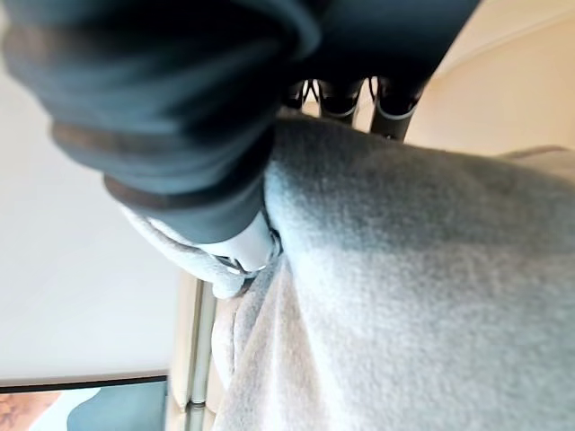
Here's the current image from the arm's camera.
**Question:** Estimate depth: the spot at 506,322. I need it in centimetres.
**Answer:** about 7.7 centimetres

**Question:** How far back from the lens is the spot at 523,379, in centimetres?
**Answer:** about 7.4 centimetres

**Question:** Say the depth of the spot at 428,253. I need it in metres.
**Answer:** about 0.080 metres

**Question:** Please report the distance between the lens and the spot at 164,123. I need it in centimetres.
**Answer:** about 5.1 centimetres

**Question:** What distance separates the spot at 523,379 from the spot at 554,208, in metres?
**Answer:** about 0.045 metres

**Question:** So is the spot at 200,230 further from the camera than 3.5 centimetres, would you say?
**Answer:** yes

